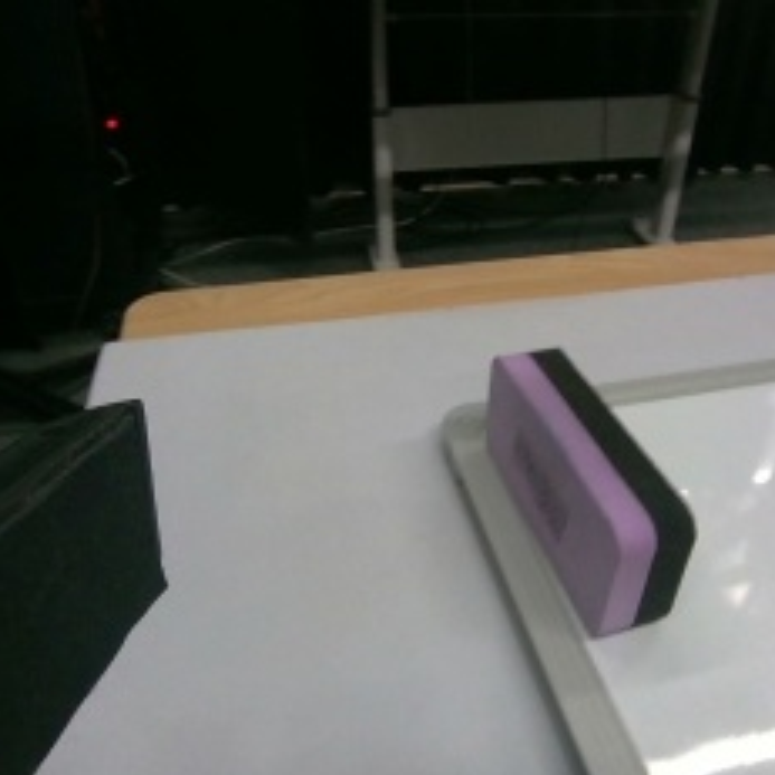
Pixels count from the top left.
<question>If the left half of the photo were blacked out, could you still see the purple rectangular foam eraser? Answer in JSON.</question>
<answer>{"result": "yes"}</answer>
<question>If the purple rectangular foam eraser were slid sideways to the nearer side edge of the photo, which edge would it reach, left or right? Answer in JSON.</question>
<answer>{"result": "right"}</answer>
